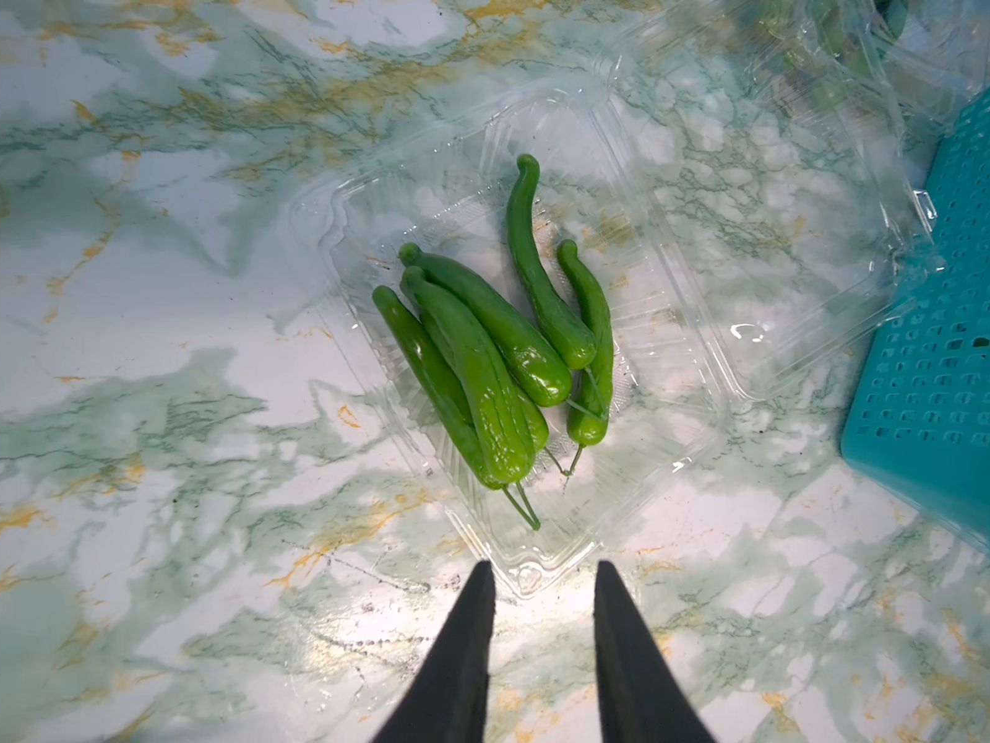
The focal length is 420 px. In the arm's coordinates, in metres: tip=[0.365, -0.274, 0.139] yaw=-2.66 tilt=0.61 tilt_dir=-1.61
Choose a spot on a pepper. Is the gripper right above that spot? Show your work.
Pepper: at (538, 367)
Spot straight below the gripper: (456, 467)
Offset right in the picture ≈ 0.032 m
Offset up in the picture ≈ 0.048 m
Picture right, in the arm's axes = (cos(yaw), sin(yaw)) = (cos(-2.66), sin(-2.66)) = (-0.886, -0.463)
Picture up, in the arm's axes = (-sin(yaw), cos(yaw)) = (0.463, -0.886)
Move = offset right × picture right + offset up × picture up = 0.032 × (-0.886, -0.463) + 0.048 × (0.463, -0.886) = (-0.006, -0.057) m
New position = tip + move = (0.365, -0.274) + (-0.006, -0.057) = (0.359, -0.331) m
Distance to move = √((-0.006)² + (-0.057)²) = 0.057 m
Lined up (within 0.02 m)? 0.057 ≥ 0.02, so no
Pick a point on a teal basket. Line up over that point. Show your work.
Teal basket: at (938, 434)
Spot straight below the gripper: (456, 467)
Offset right in the picture ≈ 0.241 m
Offset up in the picture ≈ 0.013 m
Picture right, in the arm's axes = (cos(yaw), sin(yaw)) = (cos(-2.66), sin(-2.66)) = (-0.886, -0.463)
Picture up, in the arm's axes = (-sin(yaw), cos(yaw)) = (0.463, -0.886)
Move = offset right × picture right + offset up × picture up = 0.241 × (-0.886, -0.463) + 0.013 × (0.463, -0.886) = (-0.208, -0.123) m
New position = tip + move = (0.365, -0.274) + (-0.208, -0.123) = (0.157, -0.397) m
Distance to move = √((-0.208)² + (-0.123)²) = 0.242 m
Lined up before moving (within 0.02 m)? 0.242 ≥ 0.02, so no
